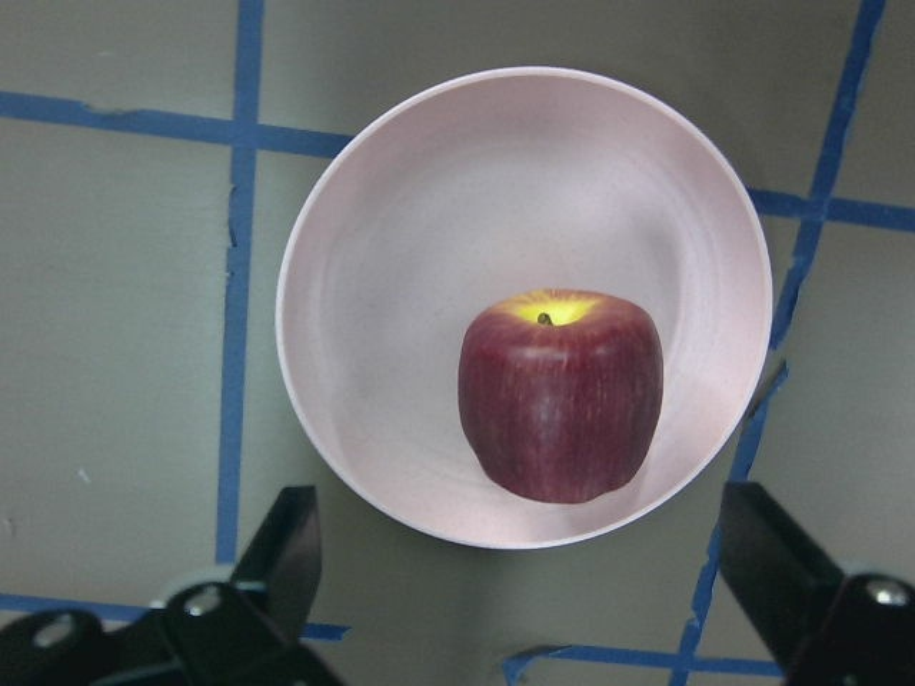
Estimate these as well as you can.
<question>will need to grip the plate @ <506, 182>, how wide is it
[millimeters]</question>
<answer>193 millimeters</answer>
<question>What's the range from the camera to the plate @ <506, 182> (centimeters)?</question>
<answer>27.0 centimeters</answer>
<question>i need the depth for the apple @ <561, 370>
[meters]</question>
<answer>0.219 meters</answer>
